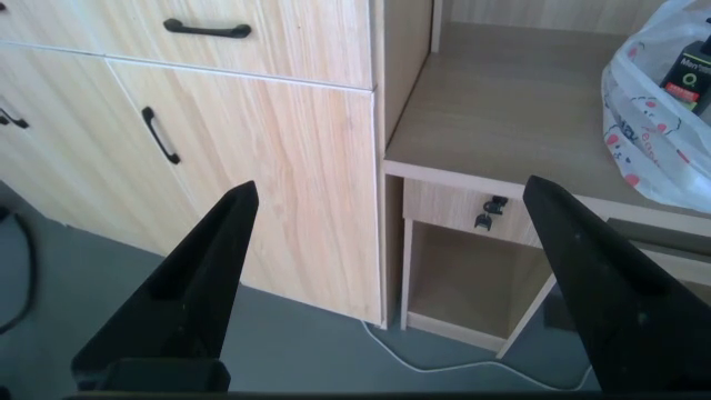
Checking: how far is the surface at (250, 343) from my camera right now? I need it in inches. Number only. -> 38.2
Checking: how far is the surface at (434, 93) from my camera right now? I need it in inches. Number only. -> 23.6
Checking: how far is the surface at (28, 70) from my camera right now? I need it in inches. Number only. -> 25.2
